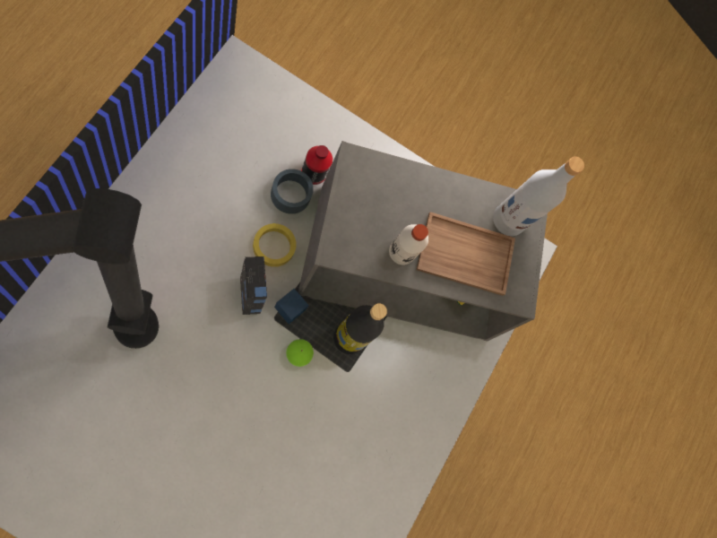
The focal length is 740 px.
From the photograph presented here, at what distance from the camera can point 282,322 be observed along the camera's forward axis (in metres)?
1.72

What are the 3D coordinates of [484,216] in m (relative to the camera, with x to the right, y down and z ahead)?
(0.272, -0.113, 1.603)

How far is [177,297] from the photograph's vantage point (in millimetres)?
1685

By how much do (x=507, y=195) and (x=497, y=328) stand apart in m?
0.32

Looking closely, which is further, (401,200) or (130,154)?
(130,154)

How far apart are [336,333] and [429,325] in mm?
237

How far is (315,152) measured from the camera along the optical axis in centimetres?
172.7

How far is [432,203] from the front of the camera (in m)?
1.58

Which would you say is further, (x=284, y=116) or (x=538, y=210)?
(x=284, y=116)

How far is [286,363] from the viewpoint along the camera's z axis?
5.566 feet

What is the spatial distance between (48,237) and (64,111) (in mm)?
1901

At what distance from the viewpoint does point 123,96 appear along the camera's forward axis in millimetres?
1477

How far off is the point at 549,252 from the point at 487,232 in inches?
15.77

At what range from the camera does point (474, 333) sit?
1.80 meters

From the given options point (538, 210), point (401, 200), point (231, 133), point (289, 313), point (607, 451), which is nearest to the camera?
point (538, 210)

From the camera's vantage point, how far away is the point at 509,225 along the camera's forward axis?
155.7 cm

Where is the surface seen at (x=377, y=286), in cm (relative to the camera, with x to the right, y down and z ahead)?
(4.6, 4.2, 178.3)
